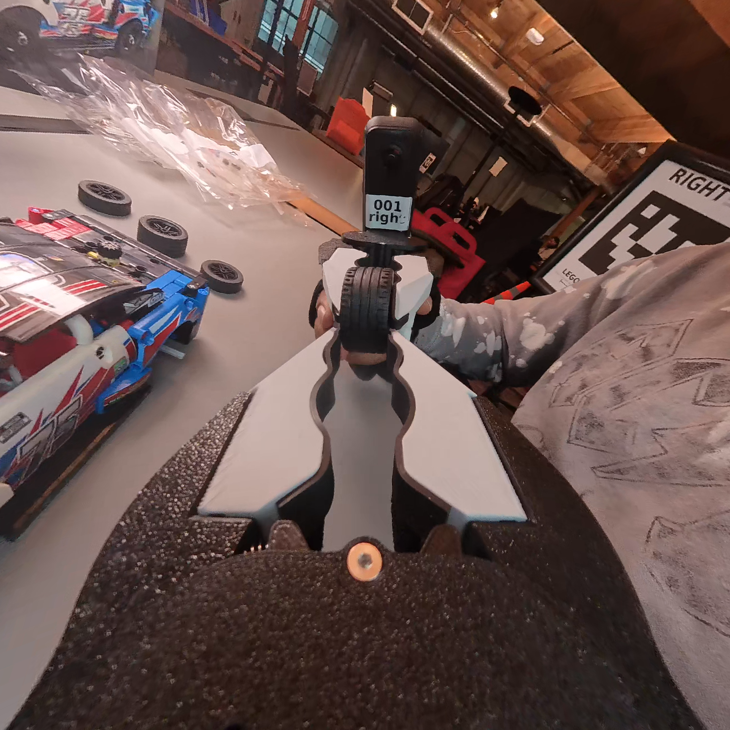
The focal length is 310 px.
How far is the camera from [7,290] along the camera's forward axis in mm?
133

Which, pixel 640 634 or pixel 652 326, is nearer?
pixel 640 634

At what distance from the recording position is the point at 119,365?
0.176 meters

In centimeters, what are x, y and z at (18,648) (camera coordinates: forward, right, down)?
(11.4, -12.9, 10.6)

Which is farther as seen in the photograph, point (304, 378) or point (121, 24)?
point (121, 24)

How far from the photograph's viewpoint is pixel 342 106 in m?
2.323

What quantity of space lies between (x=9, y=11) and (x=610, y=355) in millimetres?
747

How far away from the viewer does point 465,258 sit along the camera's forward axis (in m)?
1.187

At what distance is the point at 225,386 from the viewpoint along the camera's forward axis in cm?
24.5

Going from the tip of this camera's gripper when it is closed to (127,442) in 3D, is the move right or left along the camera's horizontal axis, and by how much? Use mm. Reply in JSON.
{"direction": "left", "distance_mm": 140}

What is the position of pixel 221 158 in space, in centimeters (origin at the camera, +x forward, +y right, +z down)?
(49.2, -23.0, -33.2)

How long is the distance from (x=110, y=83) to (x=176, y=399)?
47.3cm

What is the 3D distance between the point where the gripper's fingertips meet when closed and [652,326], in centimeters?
25.4

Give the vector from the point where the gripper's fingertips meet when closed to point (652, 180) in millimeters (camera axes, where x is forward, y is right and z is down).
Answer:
(403, 521, -321)

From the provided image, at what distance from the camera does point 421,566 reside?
0.168 feet

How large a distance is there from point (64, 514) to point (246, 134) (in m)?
0.656

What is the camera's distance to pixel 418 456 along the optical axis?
2.96 inches

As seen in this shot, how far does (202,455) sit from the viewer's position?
0.075 metres

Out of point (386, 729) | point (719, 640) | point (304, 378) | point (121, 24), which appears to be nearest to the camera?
point (386, 729)

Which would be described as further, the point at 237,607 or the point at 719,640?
the point at 719,640

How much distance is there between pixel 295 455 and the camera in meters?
0.075

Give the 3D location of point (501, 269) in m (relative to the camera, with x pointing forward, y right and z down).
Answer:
(1.201, 0.534, -0.373)

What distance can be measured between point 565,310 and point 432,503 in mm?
376

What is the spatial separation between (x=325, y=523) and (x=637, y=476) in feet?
0.674

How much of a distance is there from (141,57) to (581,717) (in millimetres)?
806

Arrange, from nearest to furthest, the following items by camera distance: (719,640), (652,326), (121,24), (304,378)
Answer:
(304,378), (719,640), (652,326), (121,24)

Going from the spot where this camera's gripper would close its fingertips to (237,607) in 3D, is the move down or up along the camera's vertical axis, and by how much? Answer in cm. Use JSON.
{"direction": "down", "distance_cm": 5.1}
